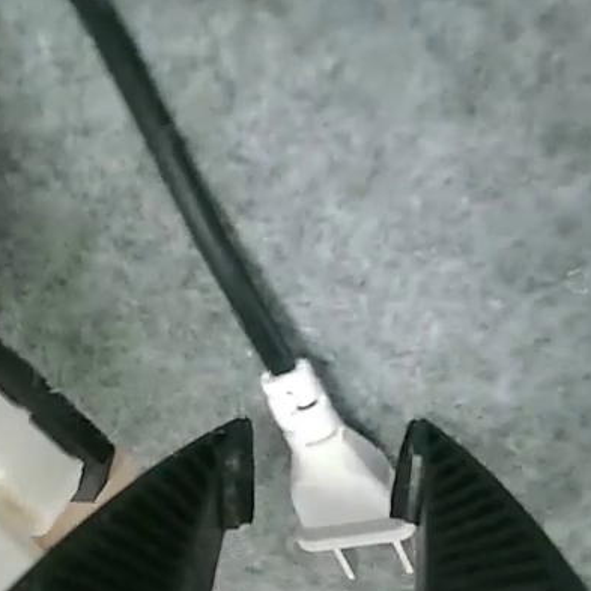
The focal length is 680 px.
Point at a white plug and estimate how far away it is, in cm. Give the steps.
Position in the image: (342, 477)
Opposite edges: (293, 480), (386, 458)
Span in the image = sqrt((386 - 293)^2 + (480 - 458)^2) = 96 px
Real span: about 1.9 cm
Distance from the camera = focal length * real span / span in the image = 680 * 1.9 / 96 = 13.5 cm
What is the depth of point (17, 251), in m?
0.124
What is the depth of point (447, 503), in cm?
10.4
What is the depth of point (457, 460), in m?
0.113
